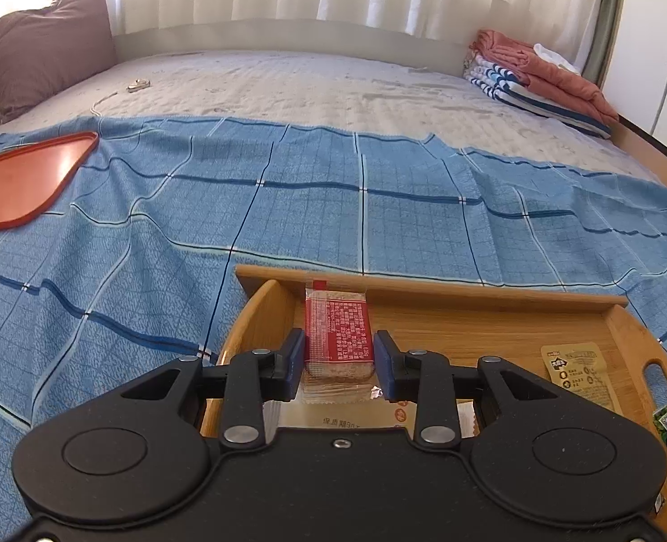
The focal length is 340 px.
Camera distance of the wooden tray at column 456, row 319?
9.0 in
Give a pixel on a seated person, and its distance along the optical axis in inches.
not in frame
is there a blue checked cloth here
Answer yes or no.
yes
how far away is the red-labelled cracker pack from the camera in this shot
5.7 in
